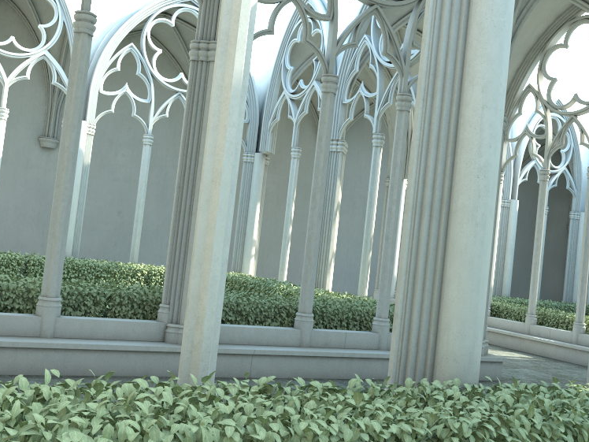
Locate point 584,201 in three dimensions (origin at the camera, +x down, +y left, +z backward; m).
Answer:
(-0.70, -10.26, -24.71)

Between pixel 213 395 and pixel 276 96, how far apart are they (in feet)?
49.3

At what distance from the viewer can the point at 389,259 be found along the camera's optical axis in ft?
32.9

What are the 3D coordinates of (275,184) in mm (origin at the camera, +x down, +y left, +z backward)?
(-1214, 620, -23382)

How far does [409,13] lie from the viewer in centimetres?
1473

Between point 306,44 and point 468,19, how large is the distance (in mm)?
5179

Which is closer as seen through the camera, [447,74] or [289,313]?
[447,74]

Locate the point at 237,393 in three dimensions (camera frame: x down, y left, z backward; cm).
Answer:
(84, 28, -341)

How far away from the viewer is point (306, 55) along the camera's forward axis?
1789cm

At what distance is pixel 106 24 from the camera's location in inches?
676

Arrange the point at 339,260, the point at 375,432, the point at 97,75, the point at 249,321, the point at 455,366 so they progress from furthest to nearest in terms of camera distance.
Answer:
the point at 339,260
the point at 97,75
the point at 249,321
the point at 455,366
the point at 375,432

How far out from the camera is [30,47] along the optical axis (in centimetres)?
1959

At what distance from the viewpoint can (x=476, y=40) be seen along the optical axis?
14.5 ft

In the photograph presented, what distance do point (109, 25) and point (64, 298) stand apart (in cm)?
1077

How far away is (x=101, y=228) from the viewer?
20.6 metres

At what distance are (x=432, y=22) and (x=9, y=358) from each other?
5503 millimetres

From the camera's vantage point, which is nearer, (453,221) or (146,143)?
(453,221)

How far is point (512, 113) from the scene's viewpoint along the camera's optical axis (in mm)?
16898

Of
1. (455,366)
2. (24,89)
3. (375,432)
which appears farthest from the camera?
(24,89)

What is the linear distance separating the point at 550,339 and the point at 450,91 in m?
11.9

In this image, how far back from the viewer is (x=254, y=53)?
1936 centimetres

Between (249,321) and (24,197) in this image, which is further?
(24,197)

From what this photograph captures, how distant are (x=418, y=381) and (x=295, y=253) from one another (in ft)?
63.6
